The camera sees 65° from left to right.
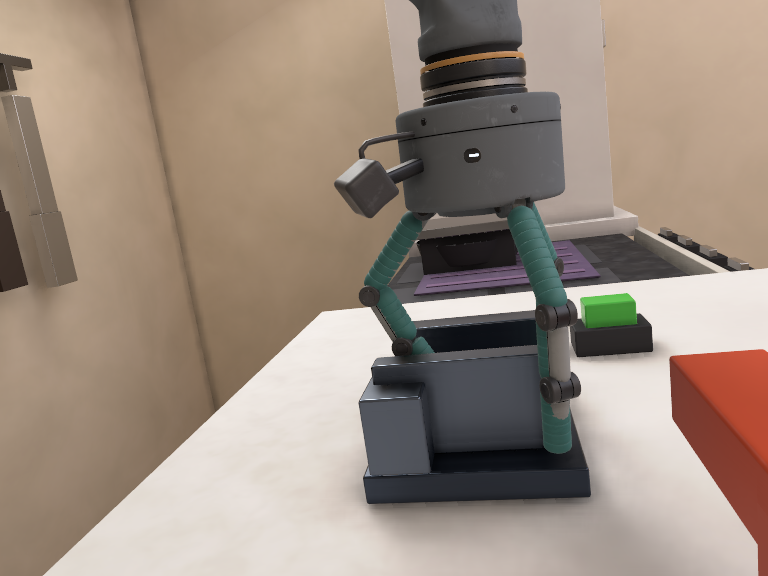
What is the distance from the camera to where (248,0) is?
95.15 inches

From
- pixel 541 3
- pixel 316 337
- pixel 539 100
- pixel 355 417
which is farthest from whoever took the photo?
pixel 541 3

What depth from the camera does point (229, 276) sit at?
8.842 feet

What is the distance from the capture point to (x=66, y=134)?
6.729ft

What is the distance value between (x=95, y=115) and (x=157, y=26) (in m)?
0.55

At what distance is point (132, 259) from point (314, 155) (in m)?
0.84

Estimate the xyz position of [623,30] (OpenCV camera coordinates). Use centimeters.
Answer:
(88.2, -94.9, 220.8)

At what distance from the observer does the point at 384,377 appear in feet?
1.29

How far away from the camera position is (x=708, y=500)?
0.34 meters

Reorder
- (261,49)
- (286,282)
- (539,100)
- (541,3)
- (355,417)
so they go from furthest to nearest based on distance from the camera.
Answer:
(286,282)
(261,49)
(541,3)
(355,417)
(539,100)

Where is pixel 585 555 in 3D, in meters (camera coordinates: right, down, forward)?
(0.105, 0.139, 0.312)

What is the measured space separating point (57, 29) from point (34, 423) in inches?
52.10

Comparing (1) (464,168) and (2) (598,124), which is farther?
(2) (598,124)

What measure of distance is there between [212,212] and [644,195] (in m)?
1.79

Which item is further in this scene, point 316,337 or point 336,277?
point 336,277

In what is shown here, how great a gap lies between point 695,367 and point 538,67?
140.9 centimetres

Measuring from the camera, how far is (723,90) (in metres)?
2.19

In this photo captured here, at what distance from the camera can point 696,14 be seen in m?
2.16

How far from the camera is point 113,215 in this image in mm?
2257

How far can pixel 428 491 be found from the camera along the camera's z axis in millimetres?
378

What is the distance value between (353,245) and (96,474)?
1287mm

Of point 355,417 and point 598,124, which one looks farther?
point 598,124

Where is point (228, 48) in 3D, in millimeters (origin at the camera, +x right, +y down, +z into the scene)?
(-641, -988, 2473)
